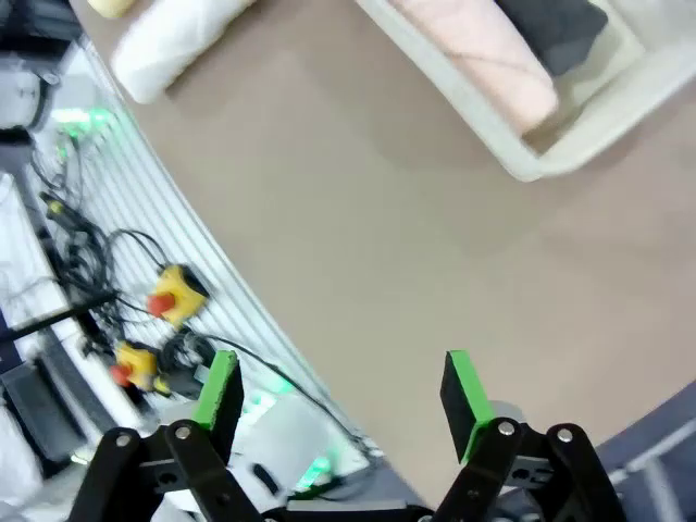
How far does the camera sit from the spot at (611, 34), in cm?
The depth is 26.9 centimeters.
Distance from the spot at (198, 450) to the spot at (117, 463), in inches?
approx 0.9 inches
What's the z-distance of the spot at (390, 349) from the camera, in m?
Depth: 0.415 meters.
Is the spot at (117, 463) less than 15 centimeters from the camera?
yes
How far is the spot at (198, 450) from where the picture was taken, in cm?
Roughly 8.7 centimeters from the viewpoint.
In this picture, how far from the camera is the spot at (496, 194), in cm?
I'd estimate 34.6 centimeters.
